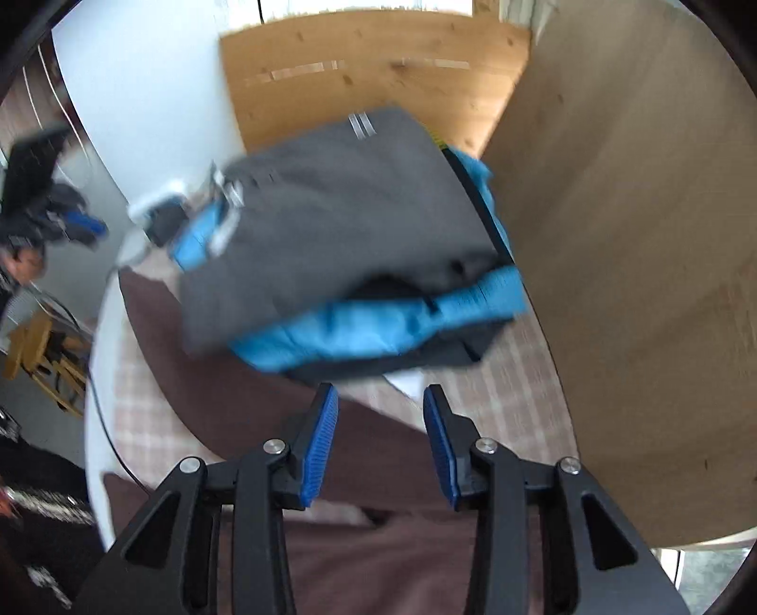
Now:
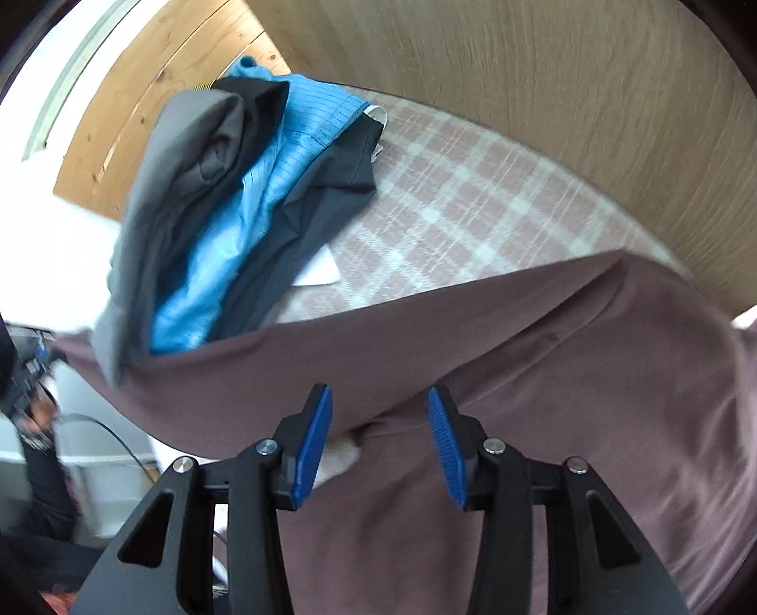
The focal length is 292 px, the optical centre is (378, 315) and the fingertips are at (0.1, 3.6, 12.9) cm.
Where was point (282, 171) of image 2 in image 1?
[457, 316]
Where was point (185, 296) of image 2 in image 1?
[323, 341]
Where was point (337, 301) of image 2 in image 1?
[405, 411]
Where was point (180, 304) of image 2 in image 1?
[314, 343]
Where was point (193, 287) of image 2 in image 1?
[337, 341]
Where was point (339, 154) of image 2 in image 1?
[483, 325]
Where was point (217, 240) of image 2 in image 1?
[378, 322]
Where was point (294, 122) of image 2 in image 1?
[486, 287]
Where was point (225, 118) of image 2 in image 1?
[475, 261]
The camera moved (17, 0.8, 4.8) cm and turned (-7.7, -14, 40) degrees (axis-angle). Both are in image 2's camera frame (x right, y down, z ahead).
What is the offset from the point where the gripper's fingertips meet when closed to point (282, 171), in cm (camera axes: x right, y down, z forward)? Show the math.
Match in image 1: (457, 316)
Lens distortion: significant, but it mostly cancels in the depth
Corrected for the turn = (457, 316) rotated by (7.7, 14, -40) degrees = (502, 194)
Shift in x = 502 - 282 = 220 px
Pixels from centre = 502 - 378 = 124 px
Depth = (focal length * move right - pixels from centre * move ahead) / shift = (292 * 17 - 124 * 4.8) / 220 = (4964 - 595.2) / 220 = 4368.8 / 220 = 19.9 cm
Right of the camera ≈ -7.4 cm
Down from the camera ≈ -11.3 cm
Offset = (right, down, depth) - fingertips = (-7.4, -11.3, 19.9) - (0.1, 3.6, 12.9) = (-7.5, -14.9, 7.0) cm
Between the fingers? no
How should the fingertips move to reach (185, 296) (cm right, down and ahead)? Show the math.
Match in image 1: (323, 341)
Lens distortion: too large to triangulate
Depth by eye ≈ 20.1 cm
Right of the camera ≈ -15.8 cm
Down from the camera ≈ -1.6 cm
Offset = (right, down, depth) - fingertips = (-15.8, -1.6, 20.1) - (0.1, 3.6, 12.9) = (-15.9, -5.2, 7.2) cm
Between the fingers? no
